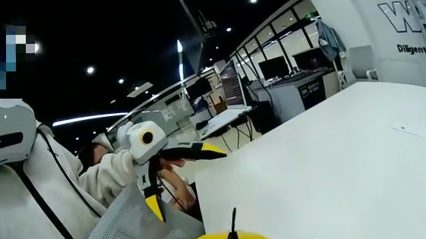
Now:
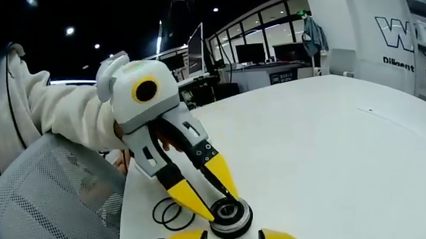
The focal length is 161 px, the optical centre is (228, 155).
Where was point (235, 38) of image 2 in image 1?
[254, 52]
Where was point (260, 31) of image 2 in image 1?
[276, 42]
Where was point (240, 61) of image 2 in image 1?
[266, 78]
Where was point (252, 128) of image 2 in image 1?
[310, 169]
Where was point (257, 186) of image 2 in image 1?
[326, 227]
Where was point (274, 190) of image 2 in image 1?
[339, 229]
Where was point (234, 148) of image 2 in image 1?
[300, 193]
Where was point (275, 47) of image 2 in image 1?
[295, 56]
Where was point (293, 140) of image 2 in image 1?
[346, 179]
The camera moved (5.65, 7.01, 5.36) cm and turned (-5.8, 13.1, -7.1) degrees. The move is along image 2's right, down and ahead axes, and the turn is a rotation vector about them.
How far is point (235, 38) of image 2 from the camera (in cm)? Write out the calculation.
In image 1: (254, 52)
Lens distortion: too large to triangulate
Estimated depth ≈ 429.7 cm
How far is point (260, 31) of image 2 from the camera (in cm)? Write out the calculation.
In image 1: (276, 42)
Lens distortion: too large to triangulate
Estimated depth ≈ 339.2 cm
